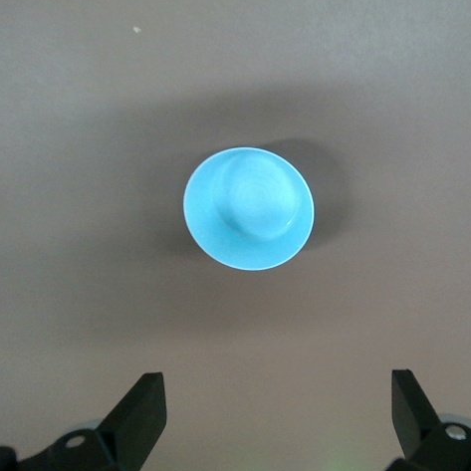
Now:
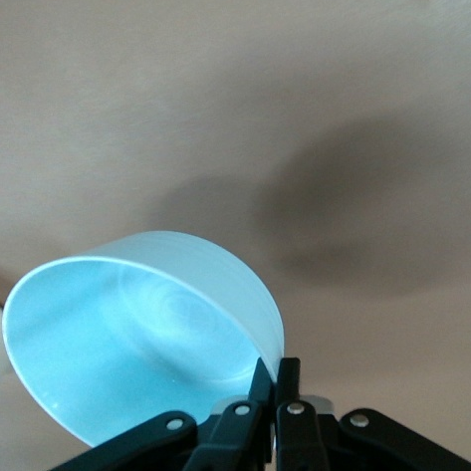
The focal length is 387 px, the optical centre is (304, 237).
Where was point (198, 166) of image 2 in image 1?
out of view
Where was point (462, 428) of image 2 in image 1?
[146, 323]
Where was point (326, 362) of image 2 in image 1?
[52, 263]
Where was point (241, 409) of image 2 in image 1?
on the gripper
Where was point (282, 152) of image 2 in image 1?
[18, 106]
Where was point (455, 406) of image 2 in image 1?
[140, 305]
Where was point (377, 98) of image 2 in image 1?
[76, 85]
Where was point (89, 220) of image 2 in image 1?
out of view
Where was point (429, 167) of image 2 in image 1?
[108, 134]
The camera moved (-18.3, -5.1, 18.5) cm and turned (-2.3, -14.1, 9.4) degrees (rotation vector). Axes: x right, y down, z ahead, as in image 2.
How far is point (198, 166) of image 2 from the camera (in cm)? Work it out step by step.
Match in image 1: out of view, so can't triangulate
Depth: about 25.1 cm
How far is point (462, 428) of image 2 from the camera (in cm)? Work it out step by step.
Match in image 1: (146, 323)
Lens distortion: small
With the camera's turn undone = (146, 323) rotated by (2.3, 14.1, -9.4) degrees = (263, 318)
Disparity in x = 263 - 462 = -199 px
Pixels from centre = 263 - 304 = -41 px
Depth = (focal length * move right - pixels from centre * move ahead) / disparity = (387 * (-18.3) - (-41) * 18.5) / (-199) = (-7082.1 - (-758.5)) / (-199) = -6323.6 / (-199) = 31.8 cm
